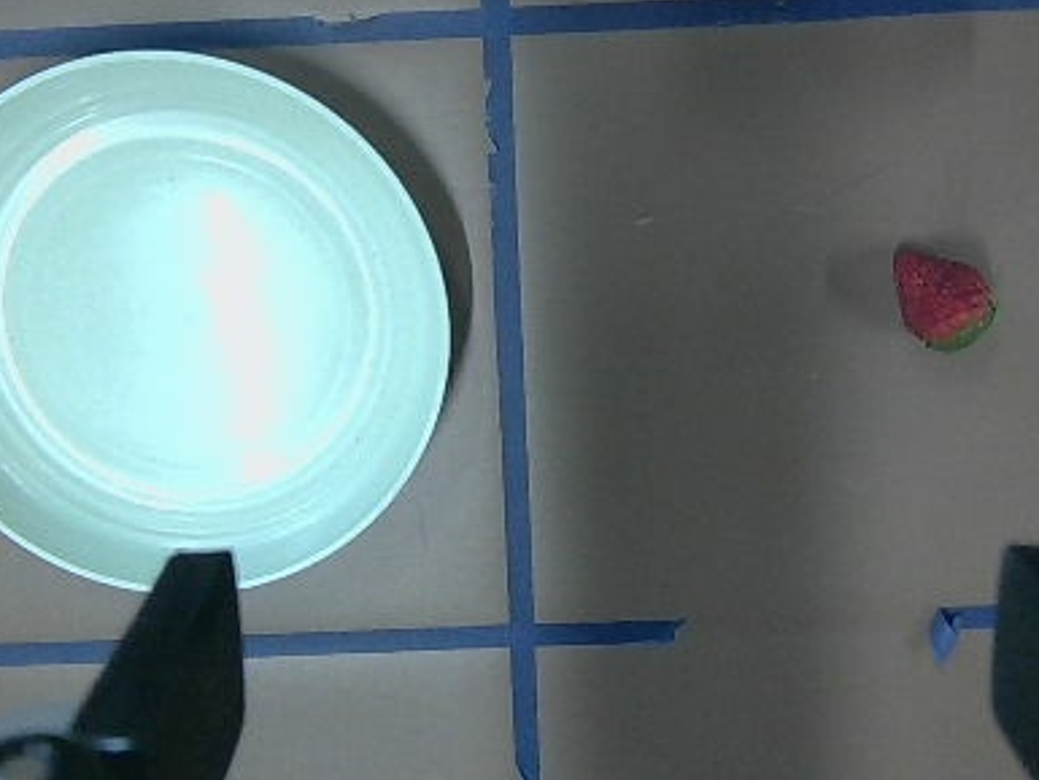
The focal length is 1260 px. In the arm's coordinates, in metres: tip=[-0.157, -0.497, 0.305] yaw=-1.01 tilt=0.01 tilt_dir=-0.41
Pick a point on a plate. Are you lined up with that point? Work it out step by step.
Plate: at (168, 298)
Where the gripper would land: (567, 220)
Error right in the picture ≈ -0.145 m
Error up in the picture ≈ -0.024 m
Picture right, in the arm's axes = (cos(yaw), sin(yaw)) = (cos(-1.01), sin(-1.01)) = (0.532, -0.847)
Picture up, in the arm's axes = (-sin(yaw), cos(yaw)) = (0.847, 0.532)
Move = error right × picture right + error up × picture up = -0.145 × (0.532, -0.847) + (-0.024) × (0.847, 0.532) = (-0.097, 0.110) m
Target = tip + move = (-0.157, -0.497) + (-0.097, 0.110) = (-0.254, -0.387) m
Distance to move = √((-0.097)² + 0.110²) = 0.147 m
Lined up (within 0.02 m)? 0.147 ≥ 0.02, so no
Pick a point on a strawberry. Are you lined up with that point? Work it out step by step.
Strawberry: at (943, 298)
Where the gripper would land: (567, 220)
Error right in the picture ≈ 0.128 m
Error up in the picture ≈ -0.025 m
Picture right, in the arm's axes = (cos(yaw), sin(yaw)) = (cos(-1.01), sin(-1.01)) = (0.532, -0.847)
Picture up, in the arm's axes = (-sin(yaw), cos(yaw)) = (0.847, 0.532)
Move = error right × picture right + error up × picture up = 0.128 × (0.532, -0.847) + (-0.025) × (0.847, 0.532) = (0.047, -0.122) m
Target = tip + move = (-0.157, -0.497) + (0.047, -0.122) = (-0.110, -0.619) m
Distance to move = √(0.047² + (-0.122)²) = 0.131 m
Lined up (within 0.02 m)? 0.131 ≥ 0.02, so no
